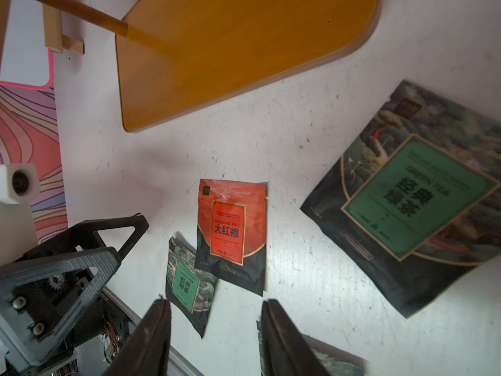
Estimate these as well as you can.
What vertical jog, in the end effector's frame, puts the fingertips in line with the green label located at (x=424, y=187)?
4.1 cm up

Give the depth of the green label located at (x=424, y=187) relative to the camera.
approx. 10.9 cm

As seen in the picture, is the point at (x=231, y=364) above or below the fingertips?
below

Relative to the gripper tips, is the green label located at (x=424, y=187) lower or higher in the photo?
higher

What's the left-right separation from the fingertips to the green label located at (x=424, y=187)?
10.4 cm to the right

